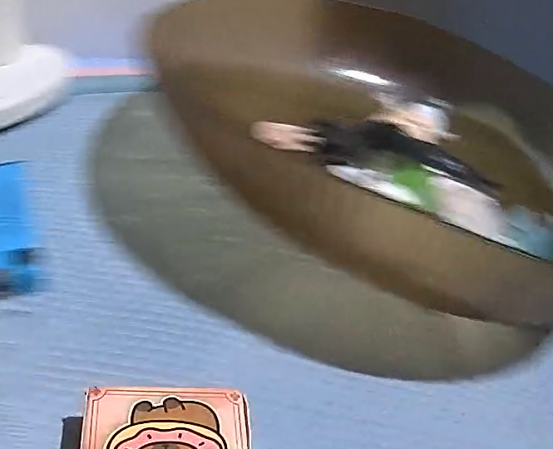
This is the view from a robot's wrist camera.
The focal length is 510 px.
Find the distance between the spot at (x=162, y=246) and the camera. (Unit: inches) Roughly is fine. 8
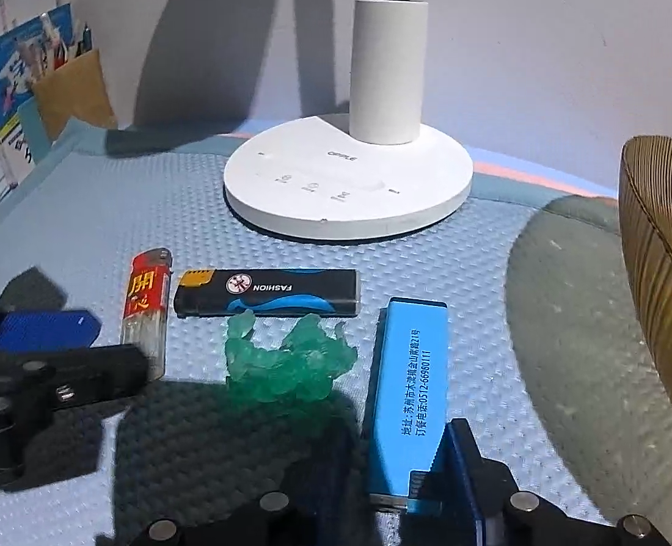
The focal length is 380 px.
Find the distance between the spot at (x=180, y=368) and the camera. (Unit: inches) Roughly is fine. 6
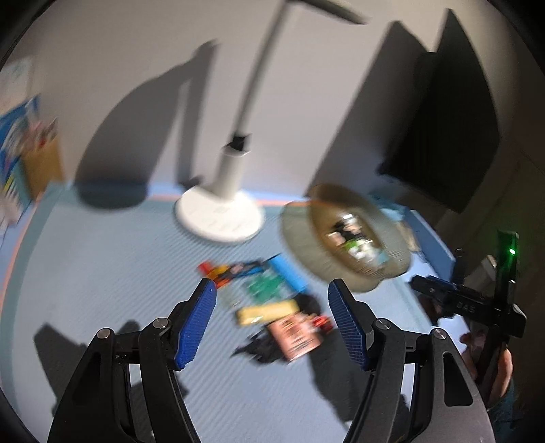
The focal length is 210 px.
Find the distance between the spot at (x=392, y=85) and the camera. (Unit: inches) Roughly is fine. 14
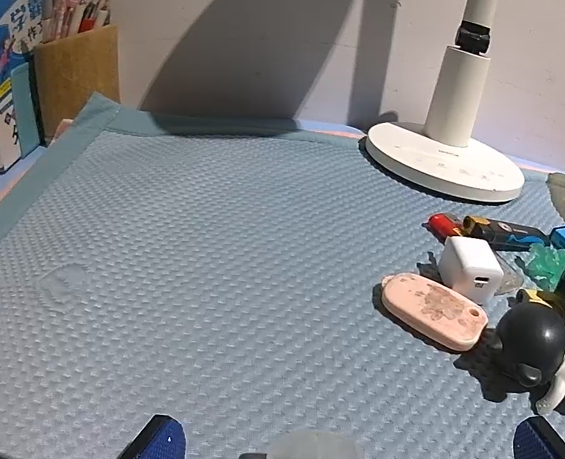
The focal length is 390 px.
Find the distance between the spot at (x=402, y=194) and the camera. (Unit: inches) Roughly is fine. 12
